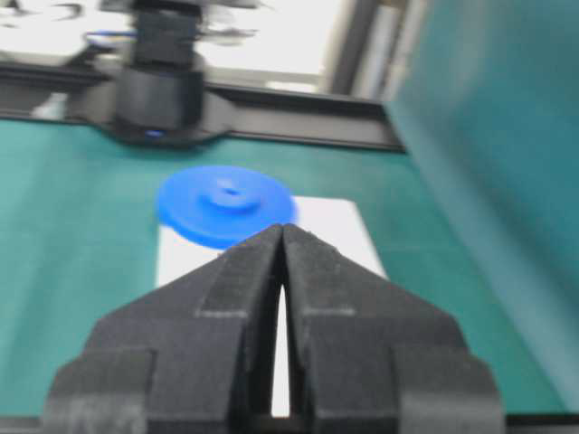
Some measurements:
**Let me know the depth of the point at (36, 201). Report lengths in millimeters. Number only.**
610

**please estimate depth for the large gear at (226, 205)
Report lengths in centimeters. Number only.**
60.0

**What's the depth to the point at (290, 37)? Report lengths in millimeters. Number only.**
1459

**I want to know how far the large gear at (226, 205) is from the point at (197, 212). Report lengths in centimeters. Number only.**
3.1

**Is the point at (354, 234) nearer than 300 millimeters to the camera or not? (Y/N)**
N.

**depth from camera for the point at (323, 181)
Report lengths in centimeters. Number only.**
73.6

